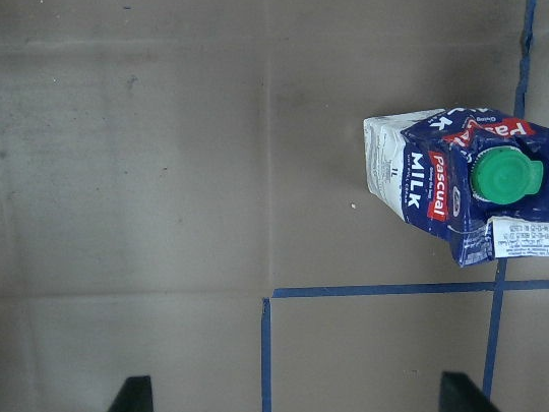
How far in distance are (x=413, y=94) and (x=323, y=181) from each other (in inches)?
4.43

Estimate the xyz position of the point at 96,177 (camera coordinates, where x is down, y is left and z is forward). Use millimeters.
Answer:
(-27, 167, 438)

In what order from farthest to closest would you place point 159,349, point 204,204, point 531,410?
point 531,410
point 159,349
point 204,204

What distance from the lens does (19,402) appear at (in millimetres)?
487

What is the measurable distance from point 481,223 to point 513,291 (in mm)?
257

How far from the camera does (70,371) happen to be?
48.2 cm

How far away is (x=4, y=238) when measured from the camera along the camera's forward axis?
0.446 metres

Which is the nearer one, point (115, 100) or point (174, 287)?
point (115, 100)

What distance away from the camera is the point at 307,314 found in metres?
0.481

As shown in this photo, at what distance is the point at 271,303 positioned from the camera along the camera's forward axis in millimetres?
476

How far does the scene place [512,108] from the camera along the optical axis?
17.49 inches

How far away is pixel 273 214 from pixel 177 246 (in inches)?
3.91

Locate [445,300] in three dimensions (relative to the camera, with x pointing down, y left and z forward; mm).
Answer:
(96, -174, 485)

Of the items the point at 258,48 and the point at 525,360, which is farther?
the point at 525,360

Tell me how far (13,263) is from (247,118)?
26.8 cm

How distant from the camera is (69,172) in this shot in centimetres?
43.6

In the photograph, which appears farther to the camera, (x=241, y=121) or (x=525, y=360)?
(x=525, y=360)

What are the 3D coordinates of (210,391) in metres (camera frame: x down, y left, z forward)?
(0.196, 0.067, 0.495)

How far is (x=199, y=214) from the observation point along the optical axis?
0.451 metres

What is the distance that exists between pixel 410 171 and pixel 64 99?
30.5 cm

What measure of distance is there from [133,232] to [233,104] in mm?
155

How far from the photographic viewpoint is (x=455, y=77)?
435 mm

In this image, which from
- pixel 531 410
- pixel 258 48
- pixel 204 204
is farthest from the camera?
pixel 531 410
